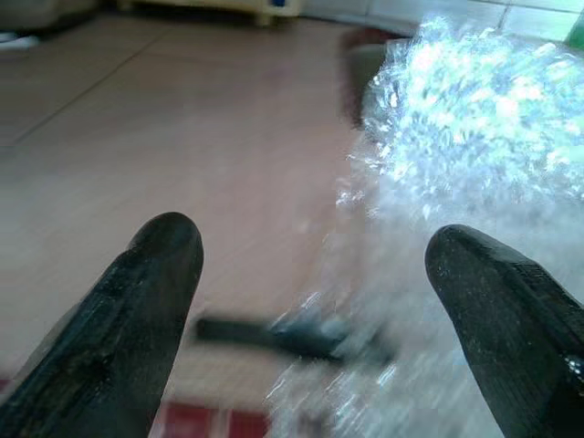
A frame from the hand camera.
Query: the camera and pixel (294, 109) more than 10 cm apart? Reply YES or NO.
Result: YES
Query: Depth reading at pixel (217, 141)? No need to be exact. Reply in plain English.
Result: Depth: 24 cm.
Query: From the camera's point of view, which is nearer: pixel (345, 354) or pixel (55, 119)? Reply in plain English.
Result: Pixel (345, 354), I think.
Query: depth of pixel (271, 206)
No need to be exact. Reply in plain English.
Result: 20 cm or so.
Query: What is the depth value of pixel (326, 378)? No need to be exact. Reply in plain English.
Result: Roughly 12 cm.
